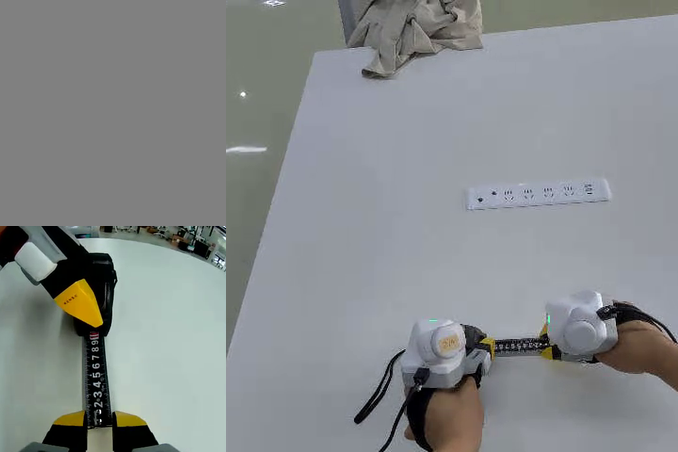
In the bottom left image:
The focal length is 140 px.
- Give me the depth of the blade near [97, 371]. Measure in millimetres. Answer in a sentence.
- In this image, the depth of the blade near [97, 371] is roughly 131 millimetres.
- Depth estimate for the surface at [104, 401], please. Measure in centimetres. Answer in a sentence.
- From where the picture was taken, the surface at [104, 401] is about 11.5 centimetres away.
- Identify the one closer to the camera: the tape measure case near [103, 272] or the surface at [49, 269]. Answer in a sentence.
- Comparing how far the tape measure case near [103, 272] and the surface at [49, 269] are from the camera, the nearer is the surface at [49, 269].
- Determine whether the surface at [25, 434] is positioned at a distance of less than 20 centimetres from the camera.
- yes
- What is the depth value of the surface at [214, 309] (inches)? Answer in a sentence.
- Looking through the camera, the surface at [214, 309] is about 10.2 inches away.
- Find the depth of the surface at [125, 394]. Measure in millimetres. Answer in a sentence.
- Looking through the camera, the surface at [125, 394] is about 137 millimetres away.
